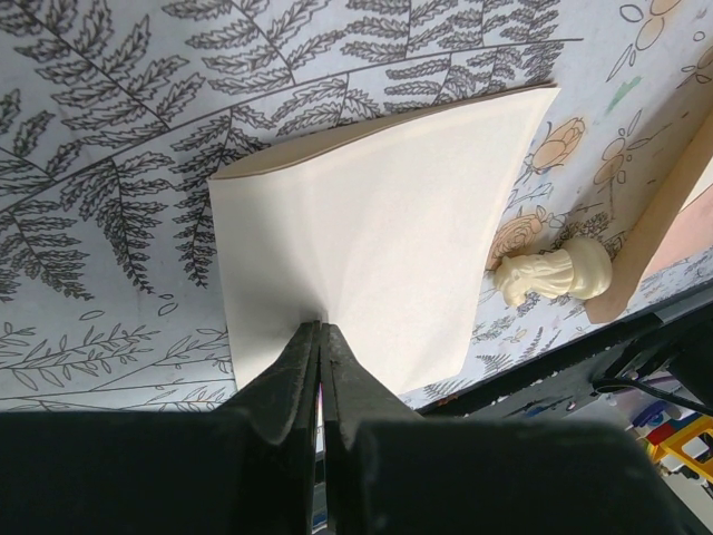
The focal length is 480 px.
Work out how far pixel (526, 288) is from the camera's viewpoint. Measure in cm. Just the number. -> 18.6
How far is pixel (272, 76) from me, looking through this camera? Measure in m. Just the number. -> 0.087
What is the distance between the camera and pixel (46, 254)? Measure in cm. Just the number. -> 8.7
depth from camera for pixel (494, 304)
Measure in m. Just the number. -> 0.207
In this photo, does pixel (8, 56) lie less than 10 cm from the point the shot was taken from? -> yes
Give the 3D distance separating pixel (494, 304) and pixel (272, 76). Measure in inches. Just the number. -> 5.9
